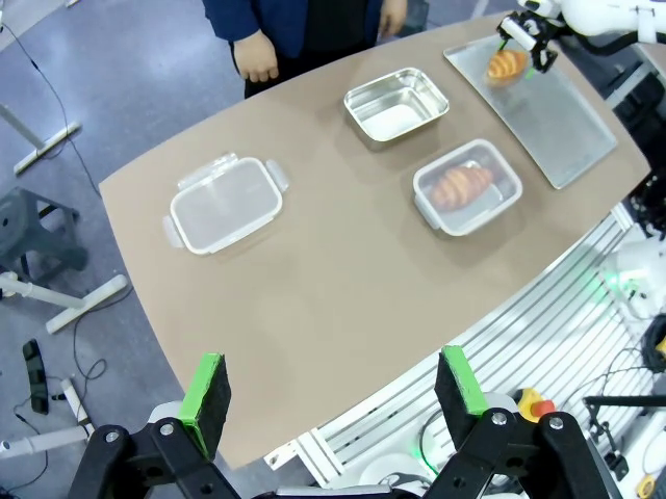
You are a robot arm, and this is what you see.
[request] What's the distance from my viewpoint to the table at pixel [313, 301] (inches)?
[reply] 24.2
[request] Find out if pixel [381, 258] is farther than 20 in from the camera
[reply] yep
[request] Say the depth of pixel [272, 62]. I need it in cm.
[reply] 71.0
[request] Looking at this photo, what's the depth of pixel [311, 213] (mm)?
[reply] 654
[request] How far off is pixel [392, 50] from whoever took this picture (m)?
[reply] 0.767
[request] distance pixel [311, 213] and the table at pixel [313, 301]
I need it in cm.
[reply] 15.4
